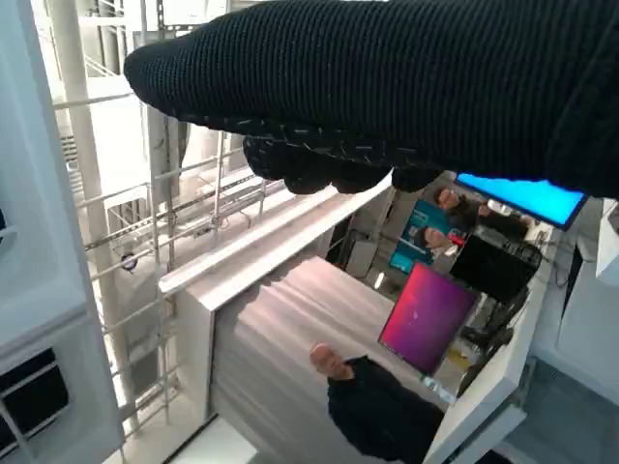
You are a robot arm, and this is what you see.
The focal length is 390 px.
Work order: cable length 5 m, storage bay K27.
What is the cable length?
The cable length is 5 m.

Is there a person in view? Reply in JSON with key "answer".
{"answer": "yes"}

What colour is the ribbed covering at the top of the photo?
The ribbed covering is black.

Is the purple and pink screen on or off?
Switched on

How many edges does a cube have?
A cube has 12 edges.

What's the camera depth reading for point [286, 67]? Roughly is fine. Use a full sentence.
In camera coordinates, point [286, 67] has a depth of 7 centimeters.

